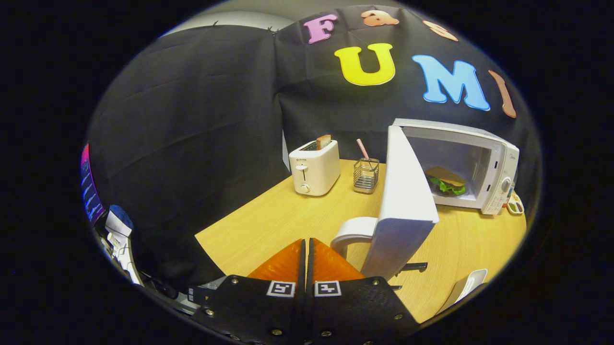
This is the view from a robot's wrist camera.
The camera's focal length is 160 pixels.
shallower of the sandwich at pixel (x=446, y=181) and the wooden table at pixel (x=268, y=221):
the sandwich
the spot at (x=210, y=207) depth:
26 inches
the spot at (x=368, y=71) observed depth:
21 inches
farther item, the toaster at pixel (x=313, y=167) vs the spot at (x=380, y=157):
the spot at (x=380, y=157)
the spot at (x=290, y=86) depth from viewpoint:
31 inches
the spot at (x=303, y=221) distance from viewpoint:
16 inches
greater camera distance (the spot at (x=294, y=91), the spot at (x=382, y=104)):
the spot at (x=294, y=91)
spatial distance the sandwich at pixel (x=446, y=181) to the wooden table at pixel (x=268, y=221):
20 inches
